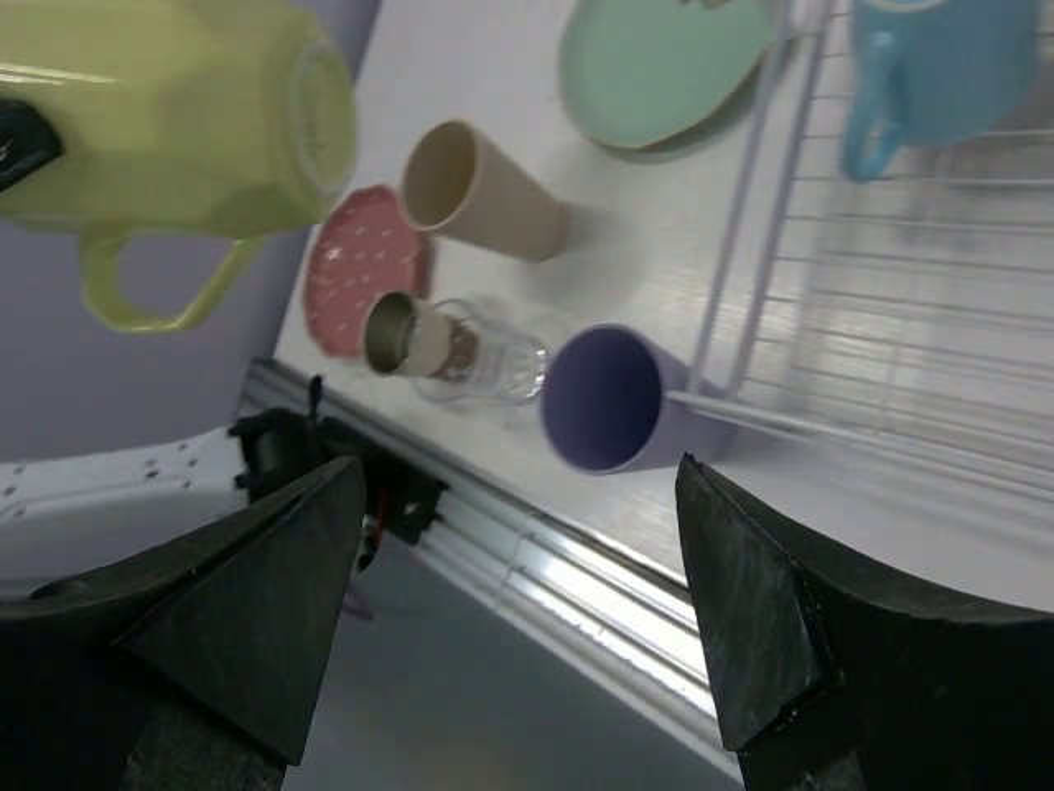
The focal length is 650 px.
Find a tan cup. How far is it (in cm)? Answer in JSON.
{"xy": [488, 196], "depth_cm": 47.2}
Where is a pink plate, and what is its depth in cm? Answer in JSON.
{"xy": [368, 254], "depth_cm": 72.3}
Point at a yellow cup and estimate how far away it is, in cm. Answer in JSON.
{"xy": [200, 114], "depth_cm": 18.0}
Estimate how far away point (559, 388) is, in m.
0.40
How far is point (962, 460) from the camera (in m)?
0.36
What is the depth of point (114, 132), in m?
0.18
